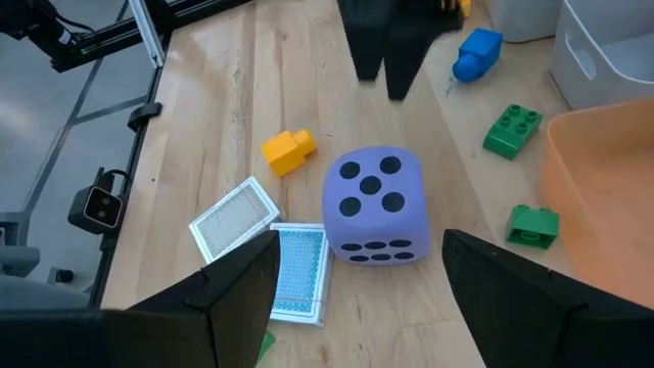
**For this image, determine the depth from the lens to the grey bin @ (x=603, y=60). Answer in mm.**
251mm

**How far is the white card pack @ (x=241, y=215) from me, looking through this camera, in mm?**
352mm

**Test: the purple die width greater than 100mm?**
Nope

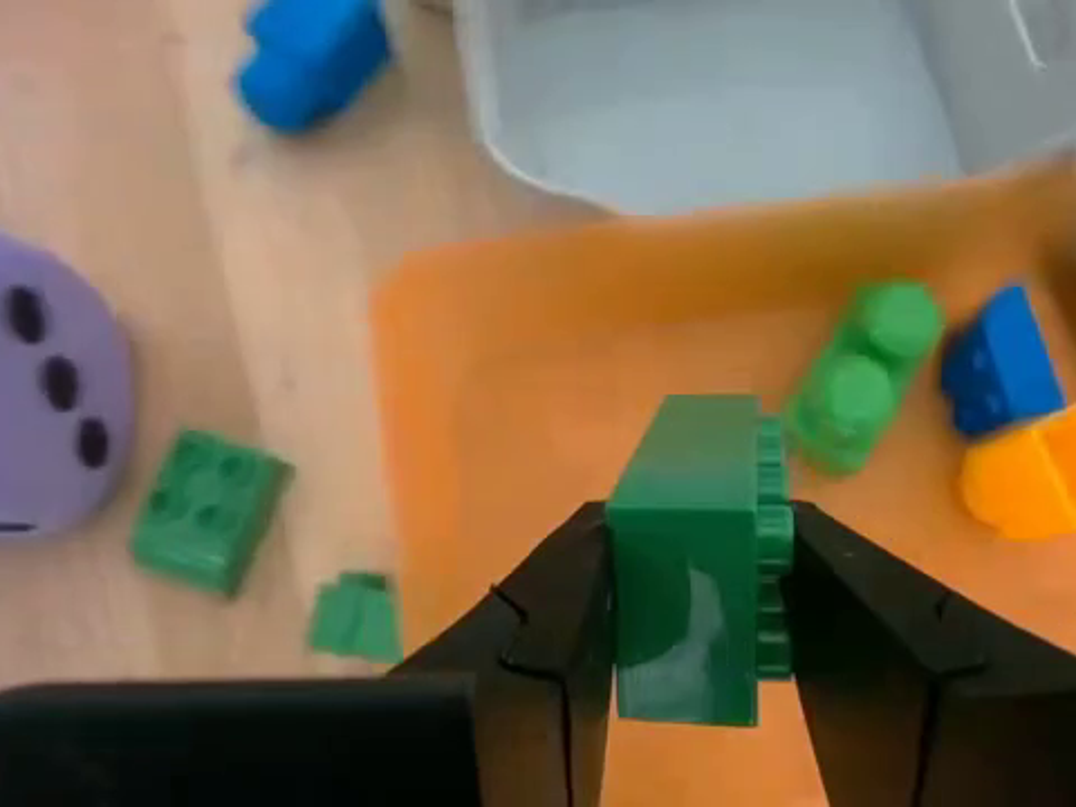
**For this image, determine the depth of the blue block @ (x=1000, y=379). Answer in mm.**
231mm

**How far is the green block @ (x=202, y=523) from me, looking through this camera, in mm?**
221mm

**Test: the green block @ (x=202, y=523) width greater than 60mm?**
Nope

